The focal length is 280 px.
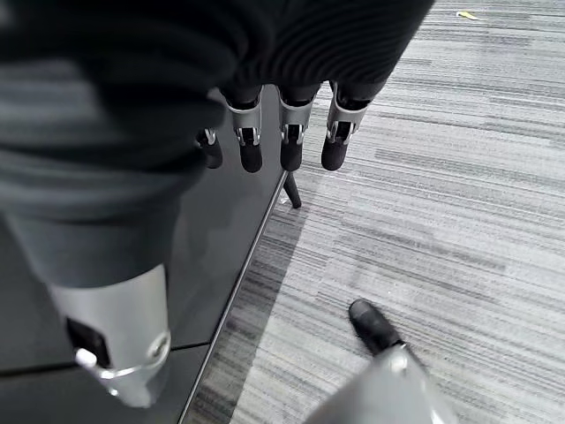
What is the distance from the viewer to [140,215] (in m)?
0.061

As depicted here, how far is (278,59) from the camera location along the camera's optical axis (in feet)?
0.241

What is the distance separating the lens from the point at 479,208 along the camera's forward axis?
608 mm

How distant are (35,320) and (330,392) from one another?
0.544m

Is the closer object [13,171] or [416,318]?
[13,171]

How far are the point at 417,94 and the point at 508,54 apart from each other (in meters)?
0.255

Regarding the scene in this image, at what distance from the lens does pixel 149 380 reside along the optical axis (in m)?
0.087

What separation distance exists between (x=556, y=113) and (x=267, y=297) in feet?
2.638

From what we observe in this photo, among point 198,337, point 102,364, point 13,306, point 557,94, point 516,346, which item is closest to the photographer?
point 102,364

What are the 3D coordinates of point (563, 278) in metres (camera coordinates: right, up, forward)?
(0.560, -0.102, 0.524)

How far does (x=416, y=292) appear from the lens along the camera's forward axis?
580mm

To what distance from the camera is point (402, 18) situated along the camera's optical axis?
6.7 centimetres

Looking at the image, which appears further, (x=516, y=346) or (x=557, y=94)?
(x=557, y=94)

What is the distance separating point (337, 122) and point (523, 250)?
64.0cm

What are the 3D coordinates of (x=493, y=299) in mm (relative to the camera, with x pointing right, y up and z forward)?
(434, -145, 541)

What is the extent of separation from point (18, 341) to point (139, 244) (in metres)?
0.167

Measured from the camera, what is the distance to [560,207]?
0.569 metres

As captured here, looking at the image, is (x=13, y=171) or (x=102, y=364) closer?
(x=13, y=171)

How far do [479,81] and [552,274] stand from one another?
504 mm

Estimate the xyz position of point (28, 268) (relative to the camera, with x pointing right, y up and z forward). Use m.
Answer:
(-0.136, -0.025, 0.158)

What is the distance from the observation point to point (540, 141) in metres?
0.628

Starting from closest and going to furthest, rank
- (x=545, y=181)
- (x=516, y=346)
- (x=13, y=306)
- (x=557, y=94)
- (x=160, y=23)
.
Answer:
(x=160, y=23) < (x=13, y=306) < (x=516, y=346) < (x=545, y=181) < (x=557, y=94)

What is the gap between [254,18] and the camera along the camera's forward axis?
0.058 metres
